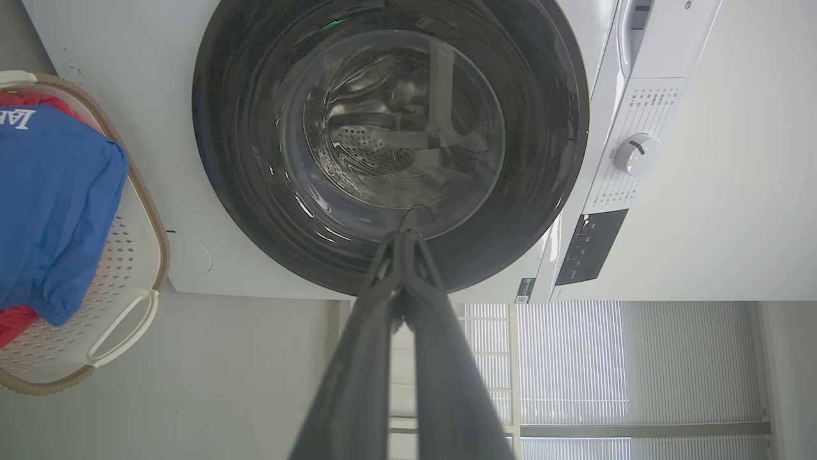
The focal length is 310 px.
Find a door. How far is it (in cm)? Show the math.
Location: (243, 192)
Endpoints: (198, 147), (584, 147)
Apparent span = 584 - 198 = 386 px
Real span ≈ 49.1 cm
Distance from the camera = focal length * real span / apparent span = 310 * 49.1 / 386 = 39.4 cm
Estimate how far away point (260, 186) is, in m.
0.433
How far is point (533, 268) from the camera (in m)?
0.540
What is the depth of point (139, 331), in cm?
38.3
